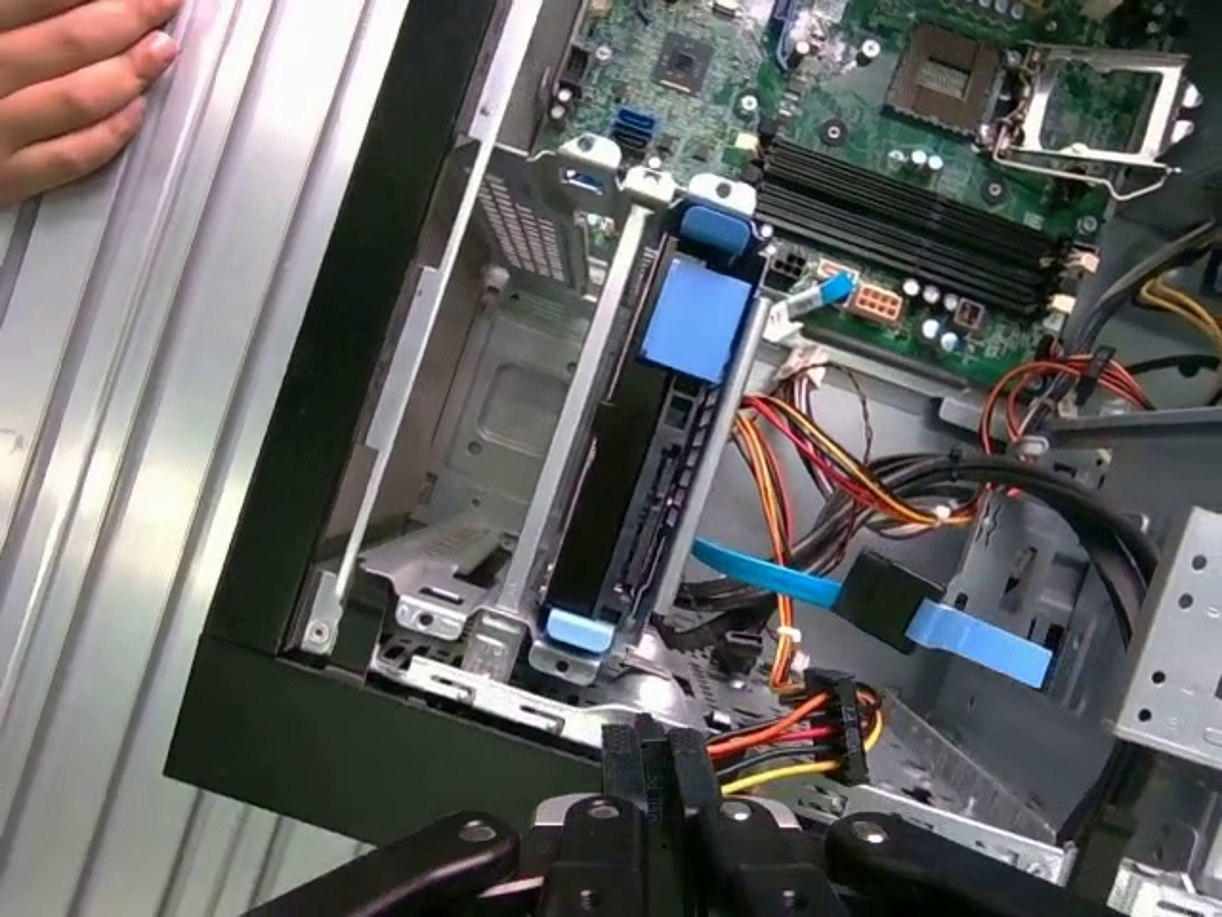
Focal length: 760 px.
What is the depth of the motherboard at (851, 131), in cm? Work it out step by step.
Actual size ≈ 24.0 cm
Endpoints: (572, 51), (1110, 205)
Size in pixels = √((1110 − 572)² + (205 − 51)²) = 560 px
Depth = focal length × actual size ÷ size in pixels = 760 × 24.0 ÷ 560 = 32.6 cm
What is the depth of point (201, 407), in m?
0.345
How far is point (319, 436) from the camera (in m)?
0.171
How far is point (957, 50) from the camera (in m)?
0.324
